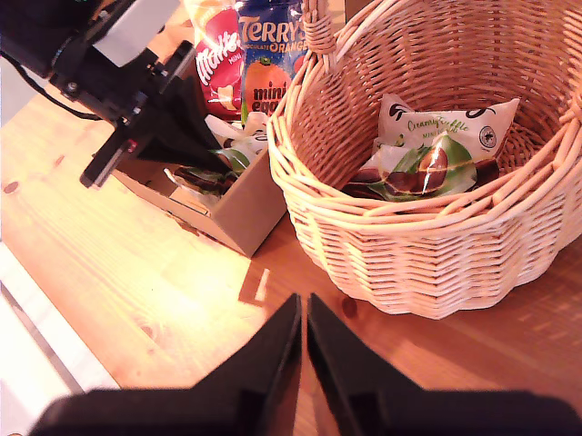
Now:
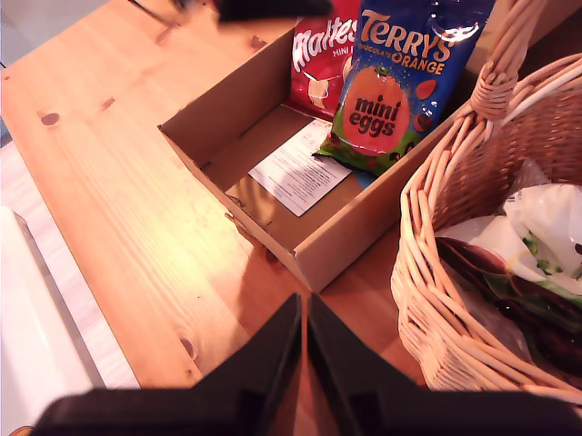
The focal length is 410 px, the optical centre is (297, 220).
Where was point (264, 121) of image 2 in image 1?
hidden
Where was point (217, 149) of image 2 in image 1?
[154, 168]
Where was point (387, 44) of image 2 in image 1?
[264, 39]
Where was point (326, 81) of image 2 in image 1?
[230, 86]
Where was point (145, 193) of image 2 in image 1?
[98, 221]
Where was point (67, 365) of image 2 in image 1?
[46, 378]
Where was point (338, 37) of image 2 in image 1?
[230, 47]
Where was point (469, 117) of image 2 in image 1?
[312, 59]
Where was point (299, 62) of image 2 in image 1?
[205, 77]
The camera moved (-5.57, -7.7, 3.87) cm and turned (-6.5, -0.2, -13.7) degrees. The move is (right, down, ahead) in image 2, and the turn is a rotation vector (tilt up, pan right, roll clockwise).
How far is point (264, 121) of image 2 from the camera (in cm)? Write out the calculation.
Match in image 1: hidden, so can't triangulate
Depth by eye: about 43.8 cm
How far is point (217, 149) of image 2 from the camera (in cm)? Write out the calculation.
Match in image 1: (154, 168)
Lens distortion: small
With the camera's turn undone = (154, 168) rotated by (6.5, 0.2, 13.7) degrees = (174, 87)
Shift in y = 87 - 149 = -62 px
Pixels from centre = 87 - 220 = -133 px
Depth = (focal length * move down - pixels from centre * move ahead) / shift = (410 * (-7.7) - (-133) * 3.87) / (-62) = (-3157 - (-514.71)) / (-62) = -2642.29 / (-62) = 42.6 cm
